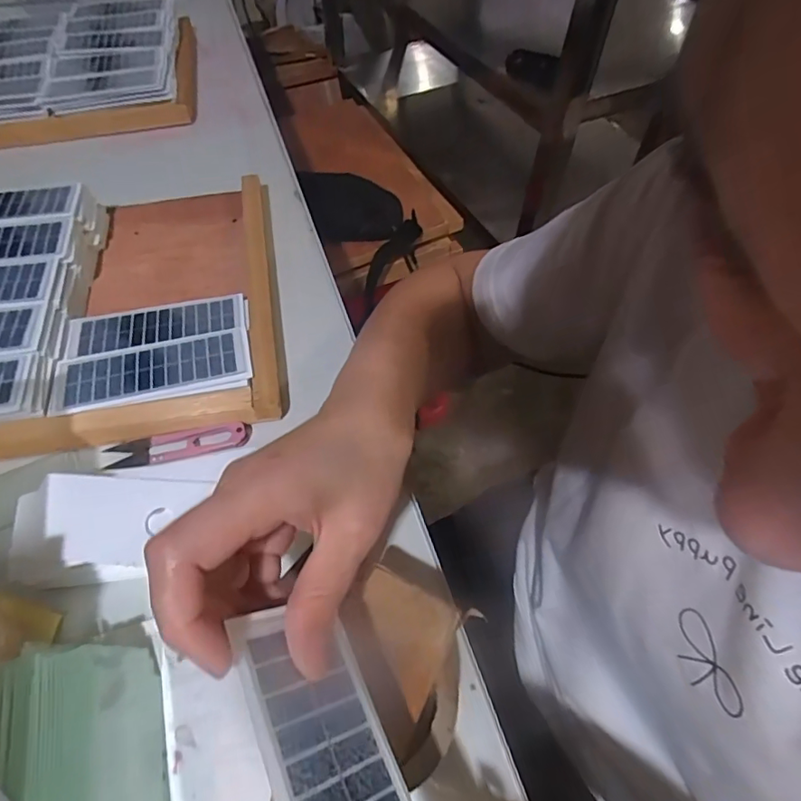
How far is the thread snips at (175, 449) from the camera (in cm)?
37.8
